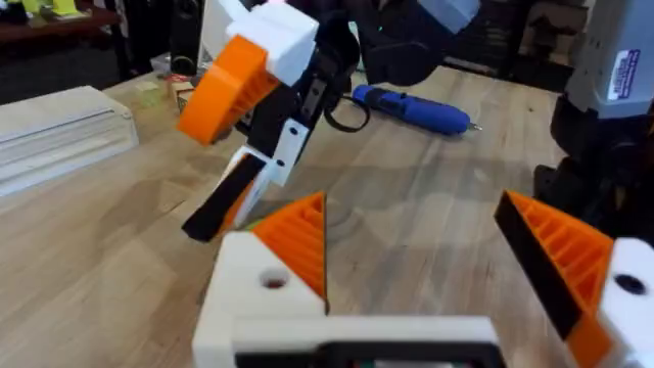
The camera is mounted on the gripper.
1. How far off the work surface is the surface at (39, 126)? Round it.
0.05 metres
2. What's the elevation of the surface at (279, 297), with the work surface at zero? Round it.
0.20 metres
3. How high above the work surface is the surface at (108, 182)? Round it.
0.00 metres
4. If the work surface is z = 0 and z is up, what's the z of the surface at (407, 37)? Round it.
0.21 metres
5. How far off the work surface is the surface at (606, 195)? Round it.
0.07 metres
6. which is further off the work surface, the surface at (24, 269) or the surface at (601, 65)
the surface at (601, 65)
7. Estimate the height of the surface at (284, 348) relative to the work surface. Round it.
0.20 metres
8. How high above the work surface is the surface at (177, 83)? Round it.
0.03 metres
